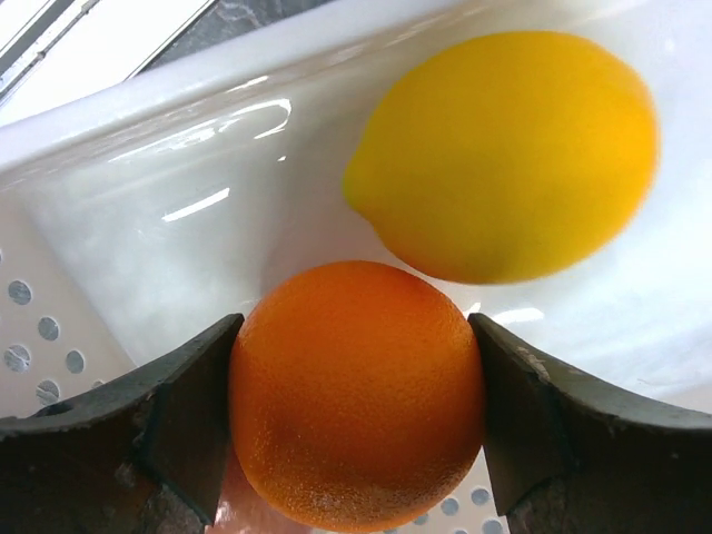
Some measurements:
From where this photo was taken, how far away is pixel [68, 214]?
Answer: 148 mm
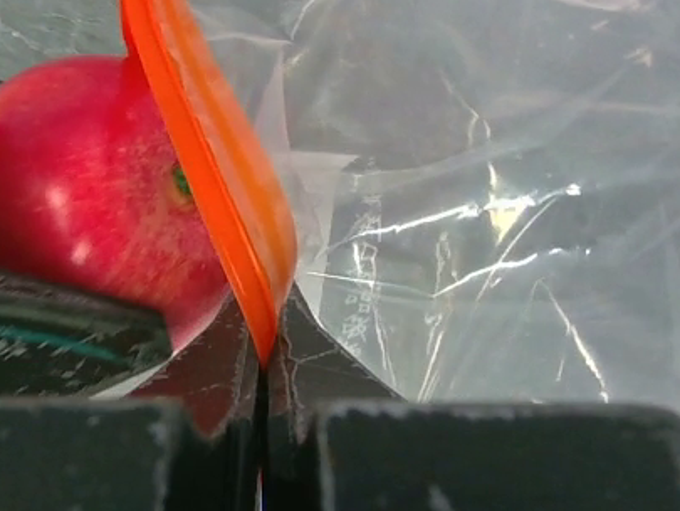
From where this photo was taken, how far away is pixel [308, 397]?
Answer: 81 mm
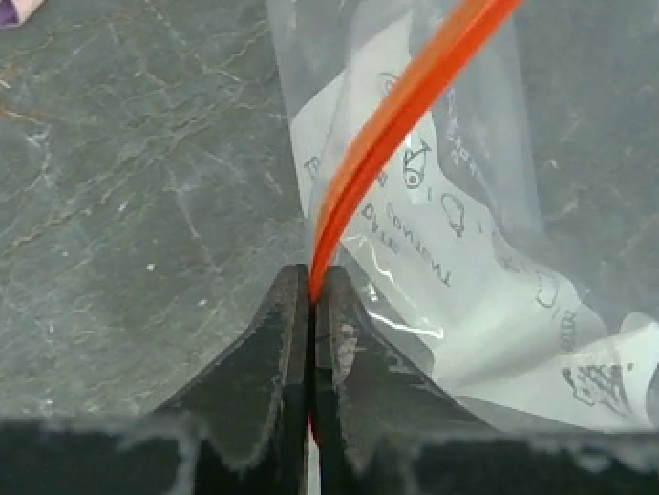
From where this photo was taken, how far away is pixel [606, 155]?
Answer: 406 mm
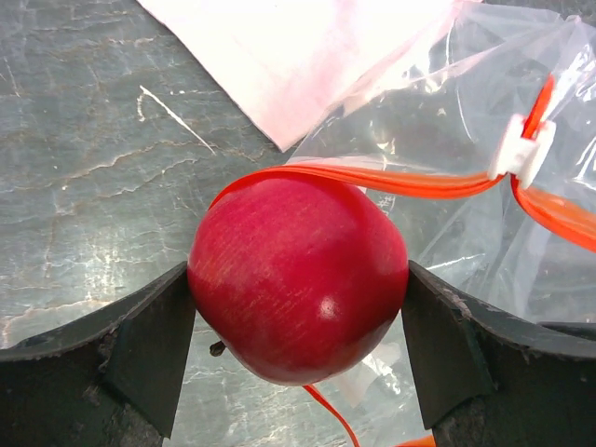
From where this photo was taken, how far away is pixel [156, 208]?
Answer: 256 mm
